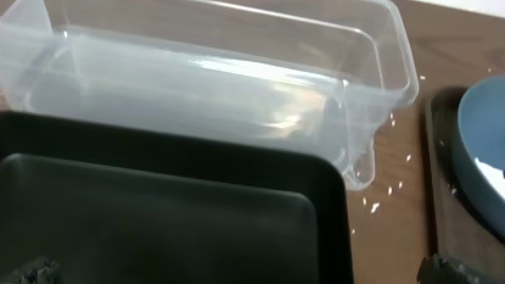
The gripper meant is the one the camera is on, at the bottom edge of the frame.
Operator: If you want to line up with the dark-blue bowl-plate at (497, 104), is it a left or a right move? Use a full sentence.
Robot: To reach the dark-blue bowl-plate at (497, 104), the hand has to go right.
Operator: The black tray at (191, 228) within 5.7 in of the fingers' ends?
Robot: No
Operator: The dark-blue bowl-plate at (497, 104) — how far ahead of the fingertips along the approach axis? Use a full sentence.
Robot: The dark-blue bowl-plate at (497, 104) lies ahead of the gripper tips, along the gripper axis, by 0.281 m.
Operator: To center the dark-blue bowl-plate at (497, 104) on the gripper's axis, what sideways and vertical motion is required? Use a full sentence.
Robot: It's 0.247 m right and 0.065 m down in the gripper's frame.
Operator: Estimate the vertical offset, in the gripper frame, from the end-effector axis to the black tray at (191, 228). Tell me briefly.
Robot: Move the gripper 0.112 m down.
